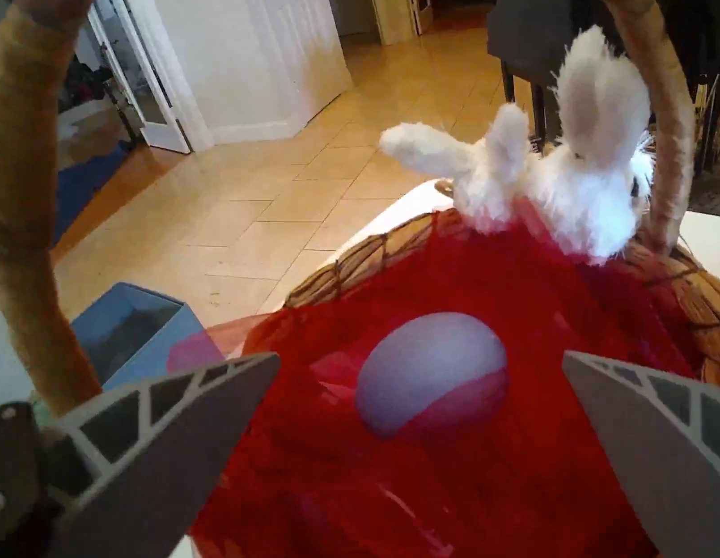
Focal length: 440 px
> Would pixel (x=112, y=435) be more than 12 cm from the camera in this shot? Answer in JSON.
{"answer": false}
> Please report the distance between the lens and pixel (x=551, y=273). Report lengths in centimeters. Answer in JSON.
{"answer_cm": 19.6}
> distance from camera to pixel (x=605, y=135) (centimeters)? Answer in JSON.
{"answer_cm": 14.4}
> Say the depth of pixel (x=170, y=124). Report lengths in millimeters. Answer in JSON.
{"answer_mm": 3261}
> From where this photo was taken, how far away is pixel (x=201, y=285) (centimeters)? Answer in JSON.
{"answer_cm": 193.1}
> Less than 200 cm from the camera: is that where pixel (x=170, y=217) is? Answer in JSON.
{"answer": false}
